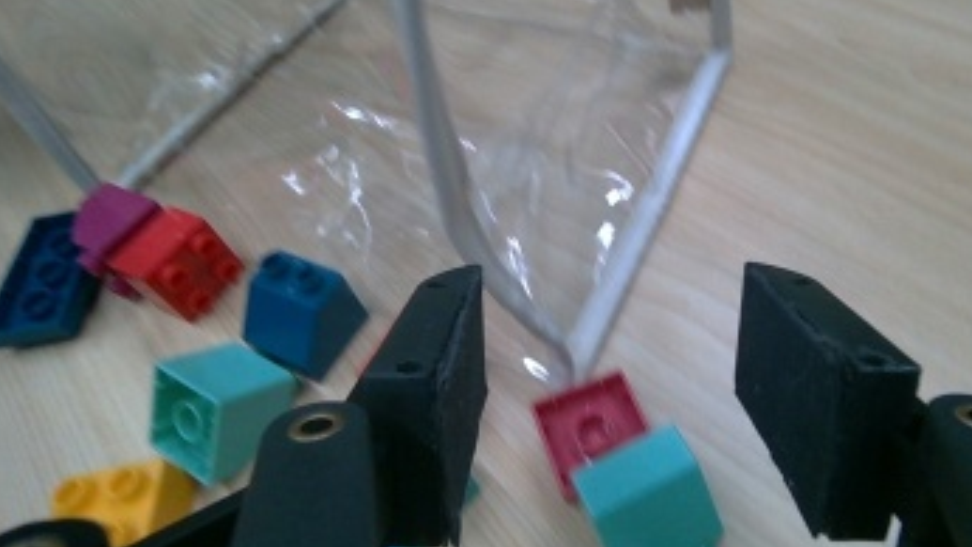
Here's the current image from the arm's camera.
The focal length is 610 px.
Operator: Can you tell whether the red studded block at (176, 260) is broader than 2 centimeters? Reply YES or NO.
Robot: YES
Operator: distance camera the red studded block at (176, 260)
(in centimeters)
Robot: 22.7 centimeters
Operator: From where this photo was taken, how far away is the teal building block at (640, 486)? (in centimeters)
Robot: 15.5 centimeters
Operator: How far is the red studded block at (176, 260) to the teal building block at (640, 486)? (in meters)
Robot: 0.188 meters
